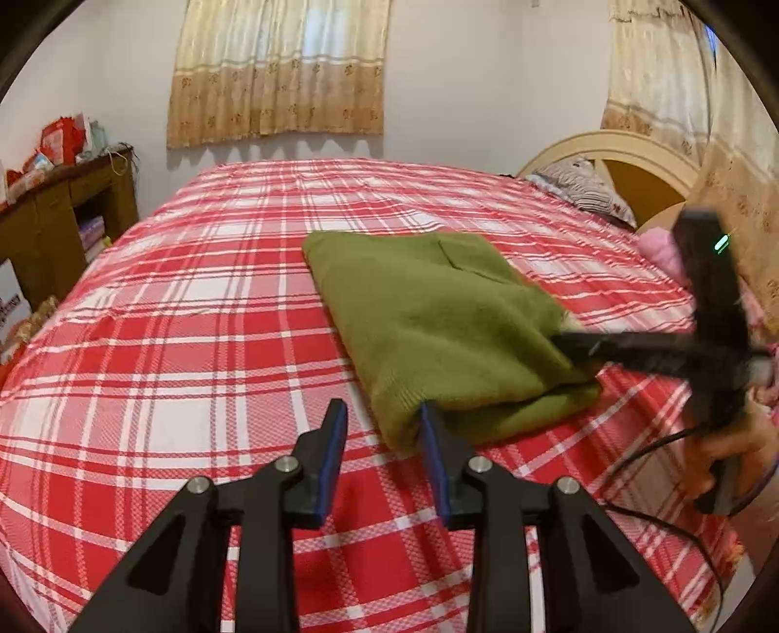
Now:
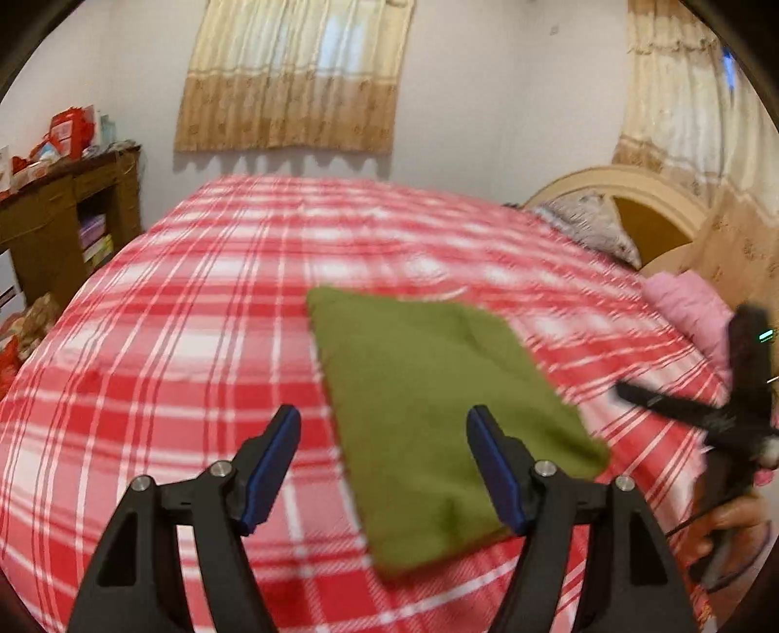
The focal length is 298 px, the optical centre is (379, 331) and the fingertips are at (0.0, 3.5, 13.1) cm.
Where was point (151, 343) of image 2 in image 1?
[163, 291]
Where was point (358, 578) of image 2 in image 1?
[371, 475]
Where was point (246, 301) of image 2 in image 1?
[251, 253]
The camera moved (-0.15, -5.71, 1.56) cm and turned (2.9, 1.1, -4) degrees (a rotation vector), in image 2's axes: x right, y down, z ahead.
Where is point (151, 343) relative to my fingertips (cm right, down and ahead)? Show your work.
In image 1: (163, 291)
Lens distortion: too large to triangulate
Depth by eye ≈ 23.4 cm
Right of the camera ≈ -23.0 cm
Down from the camera ≈ 1.2 cm
From the fingertips = (right, down, depth) − fingertips = (-23.0, 1.2, 23.4) − (0.0, 3.5, 13.1) = (-23.0, -2.3, 10.3) cm
If I closed now, would that point be between the fingertips? no
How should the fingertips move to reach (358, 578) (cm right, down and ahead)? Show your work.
In image 1: (371, 475)
Lens distortion: too large to triangulate
Depth by eye ≈ 12.9 cm
Right of the camera ≈ -1.2 cm
Down from the camera ≈ 14.4 cm
From the fingertips = (right, down, depth) − fingertips = (-1.2, 14.4, 12.9) − (0.0, 3.5, 13.1) = (-1.2, 10.9, -0.2) cm
If I closed now, would that point be between the fingertips? no
